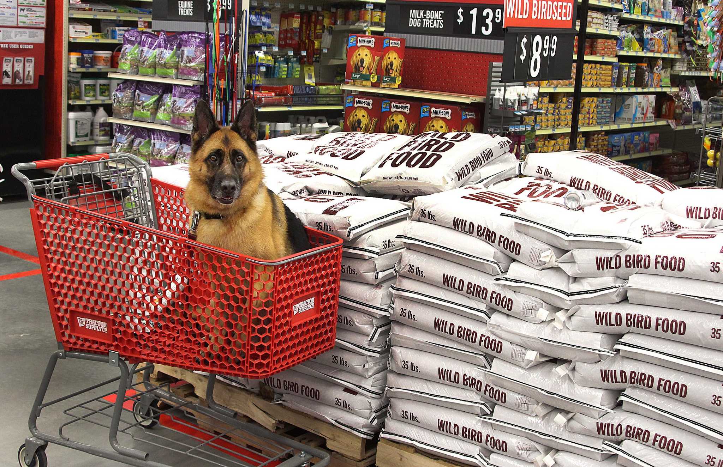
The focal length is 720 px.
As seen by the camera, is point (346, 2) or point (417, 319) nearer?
point (417, 319)

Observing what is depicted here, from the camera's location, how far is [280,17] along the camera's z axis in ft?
23.3

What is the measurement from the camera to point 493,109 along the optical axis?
13.4 ft

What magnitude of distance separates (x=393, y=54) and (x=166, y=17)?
9.34 ft

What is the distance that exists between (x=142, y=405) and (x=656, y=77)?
7.76m

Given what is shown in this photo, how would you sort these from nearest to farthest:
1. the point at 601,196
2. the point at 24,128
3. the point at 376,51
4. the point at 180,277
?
1. the point at 180,277
2. the point at 601,196
3. the point at 376,51
4. the point at 24,128

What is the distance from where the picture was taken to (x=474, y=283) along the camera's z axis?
2561 mm

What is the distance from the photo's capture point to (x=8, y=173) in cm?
732

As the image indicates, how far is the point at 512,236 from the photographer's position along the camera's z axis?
249cm

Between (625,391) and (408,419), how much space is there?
2.69ft

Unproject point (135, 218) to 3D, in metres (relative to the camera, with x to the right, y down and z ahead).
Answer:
(-0.95, -0.06, 3.03)

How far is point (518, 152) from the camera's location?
4387mm

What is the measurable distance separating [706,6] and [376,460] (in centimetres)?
376

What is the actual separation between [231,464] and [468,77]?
261 cm

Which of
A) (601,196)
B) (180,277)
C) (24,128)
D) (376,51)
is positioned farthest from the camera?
(24,128)

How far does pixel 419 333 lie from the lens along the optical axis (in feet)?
8.87

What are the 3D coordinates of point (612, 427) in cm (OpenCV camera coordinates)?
(79, 61, 226)

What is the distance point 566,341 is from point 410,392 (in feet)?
2.13

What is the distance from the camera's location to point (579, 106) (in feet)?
24.3

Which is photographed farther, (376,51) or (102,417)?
(376,51)

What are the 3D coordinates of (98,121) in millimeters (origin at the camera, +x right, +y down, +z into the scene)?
(-2870, -1218, 7855)

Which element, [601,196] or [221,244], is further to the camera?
[601,196]

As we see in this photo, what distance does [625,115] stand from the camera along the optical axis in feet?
27.7
